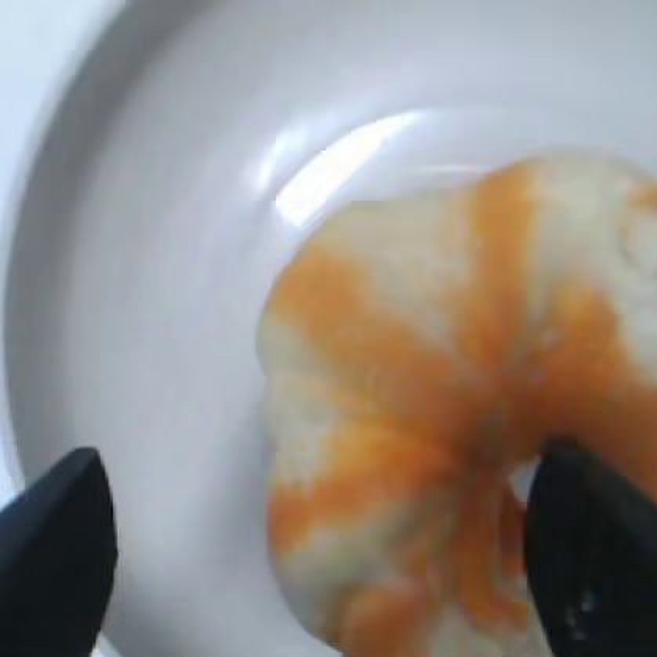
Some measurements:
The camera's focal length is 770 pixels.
the plate at x=217, y=124 forward distance from tips along the gripper's pointing direction	4.2 in
lateral correction for the plate at x=217, y=124	left
